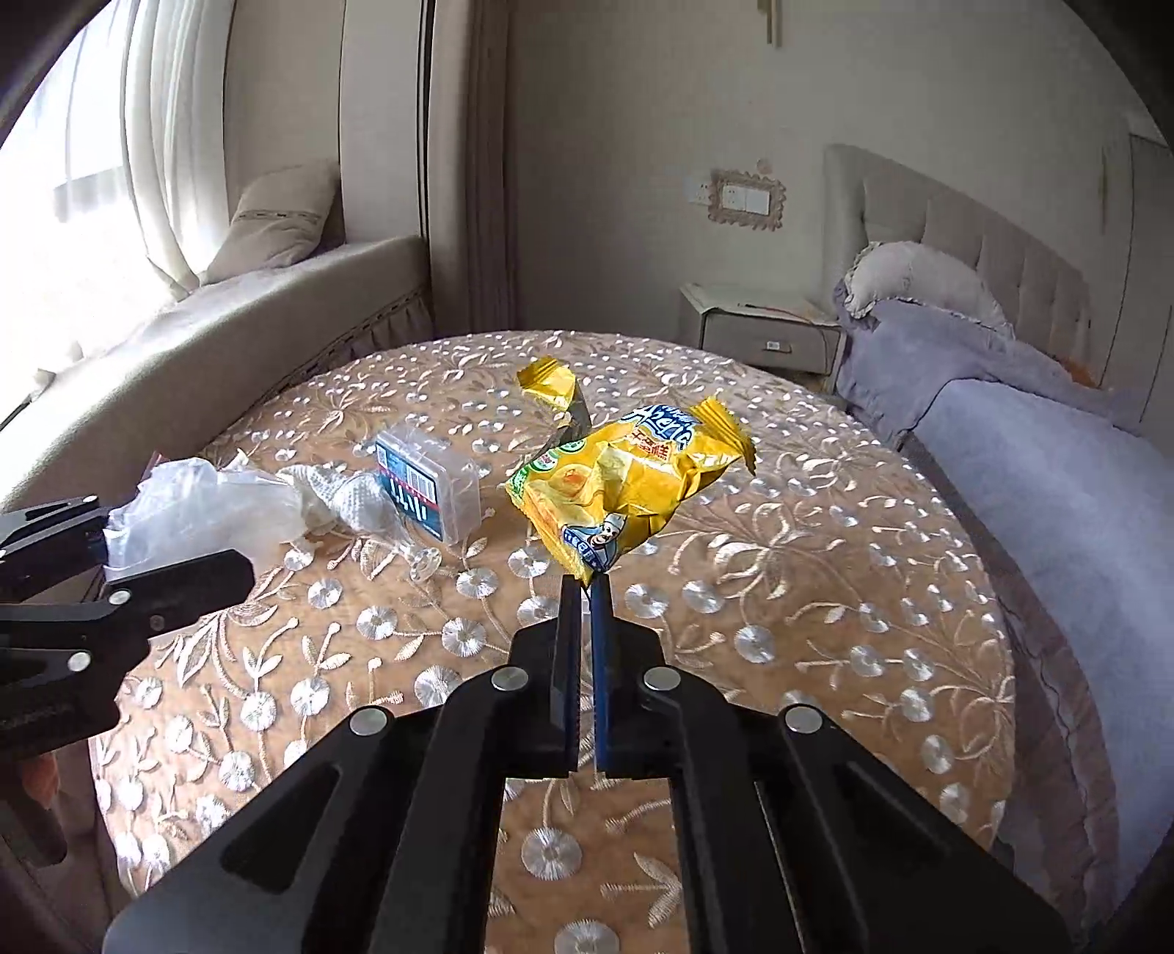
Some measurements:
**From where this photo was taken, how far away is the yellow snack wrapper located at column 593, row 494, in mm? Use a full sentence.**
The distance from the camera to the yellow snack wrapper located at column 593, row 494 is 134 mm.

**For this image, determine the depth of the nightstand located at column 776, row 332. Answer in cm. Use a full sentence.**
The camera is separated from the nightstand located at column 776, row 332 by 118.3 cm.

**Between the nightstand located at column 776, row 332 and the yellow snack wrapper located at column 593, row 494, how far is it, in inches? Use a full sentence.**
A string stretched from the yellow snack wrapper located at column 593, row 494 to the nightstand located at column 776, row 332 would measure 49.8 in.

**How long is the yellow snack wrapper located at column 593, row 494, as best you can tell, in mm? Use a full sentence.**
End to end, the yellow snack wrapper located at column 593, row 494 spans about 72 mm.

